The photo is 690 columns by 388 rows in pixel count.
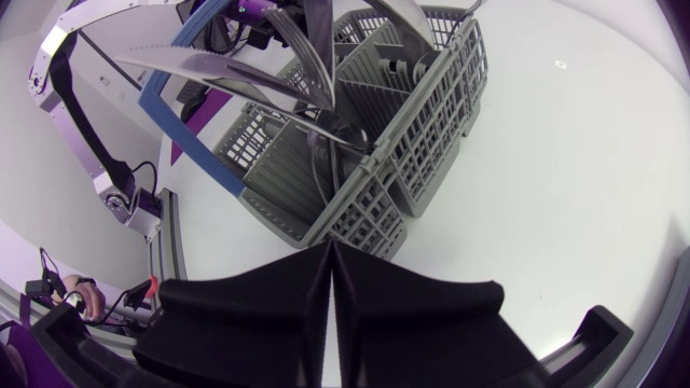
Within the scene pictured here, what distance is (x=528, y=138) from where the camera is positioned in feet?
0.61

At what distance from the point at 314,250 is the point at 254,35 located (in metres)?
0.21

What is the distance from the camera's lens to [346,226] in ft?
0.42

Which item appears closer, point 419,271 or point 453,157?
point 419,271

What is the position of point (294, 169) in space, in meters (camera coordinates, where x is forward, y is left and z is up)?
(0.184, 0.030, 0.009)

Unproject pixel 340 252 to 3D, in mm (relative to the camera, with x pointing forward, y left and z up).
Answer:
(81, -2, -24)

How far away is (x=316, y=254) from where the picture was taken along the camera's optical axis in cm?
8.0

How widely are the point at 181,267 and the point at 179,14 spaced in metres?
1.37

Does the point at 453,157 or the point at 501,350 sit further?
the point at 453,157

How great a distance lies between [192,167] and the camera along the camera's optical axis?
49.3 cm

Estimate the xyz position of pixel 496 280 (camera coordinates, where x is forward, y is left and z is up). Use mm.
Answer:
(152, -128, -78)

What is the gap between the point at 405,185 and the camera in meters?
0.16

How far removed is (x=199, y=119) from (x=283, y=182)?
602 mm

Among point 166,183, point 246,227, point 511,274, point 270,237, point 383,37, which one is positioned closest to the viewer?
point 511,274

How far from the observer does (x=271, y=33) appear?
0.20m

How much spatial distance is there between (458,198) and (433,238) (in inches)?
1.69

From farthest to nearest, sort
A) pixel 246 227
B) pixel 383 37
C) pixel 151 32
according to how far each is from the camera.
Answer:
1. pixel 151 32
2. pixel 246 227
3. pixel 383 37

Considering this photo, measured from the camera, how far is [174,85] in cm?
202.0

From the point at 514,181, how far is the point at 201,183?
0.50 m

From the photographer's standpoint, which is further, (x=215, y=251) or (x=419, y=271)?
(x=215, y=251)

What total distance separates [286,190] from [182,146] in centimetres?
8.8

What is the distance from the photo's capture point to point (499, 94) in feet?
0.74

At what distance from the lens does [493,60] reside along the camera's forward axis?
0.25m
